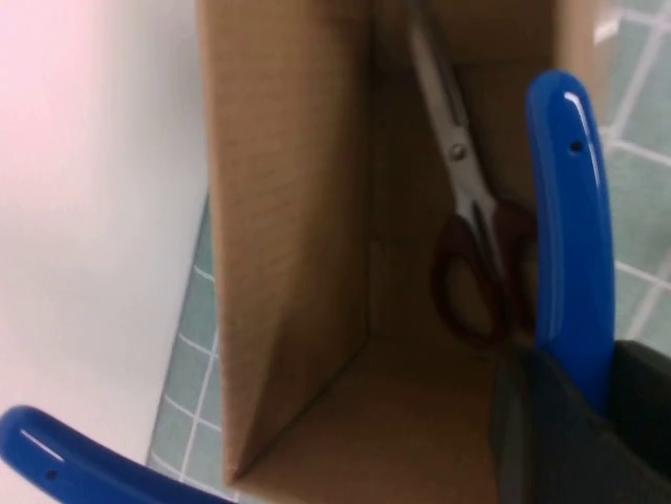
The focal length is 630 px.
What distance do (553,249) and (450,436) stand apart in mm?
165

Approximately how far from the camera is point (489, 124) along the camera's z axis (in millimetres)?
277

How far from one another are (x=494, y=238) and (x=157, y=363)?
241 mm

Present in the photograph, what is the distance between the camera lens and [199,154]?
0.346m

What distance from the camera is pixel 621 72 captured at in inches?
10.36

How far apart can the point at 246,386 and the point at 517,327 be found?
0.128 m

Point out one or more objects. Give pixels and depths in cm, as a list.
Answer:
- blue-handled pliers (571,226): 10.7 cm
- red-handled scissors (476,273): 28.1 cm

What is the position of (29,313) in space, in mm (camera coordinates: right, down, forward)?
(-139, 22, 296)

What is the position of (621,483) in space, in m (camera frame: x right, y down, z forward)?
(0.030, 0.022, 0.066)

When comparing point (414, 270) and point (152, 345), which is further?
point (152, 345)

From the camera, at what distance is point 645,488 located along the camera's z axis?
64 millimetres

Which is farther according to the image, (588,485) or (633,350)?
(633,350)

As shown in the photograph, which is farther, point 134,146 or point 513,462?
point 134,146

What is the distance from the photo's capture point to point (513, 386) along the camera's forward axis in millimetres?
109

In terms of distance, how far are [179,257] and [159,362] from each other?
0.260ft

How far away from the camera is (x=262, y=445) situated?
0.229 metres

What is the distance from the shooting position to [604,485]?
0.065 meters

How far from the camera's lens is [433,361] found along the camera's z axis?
0.313m
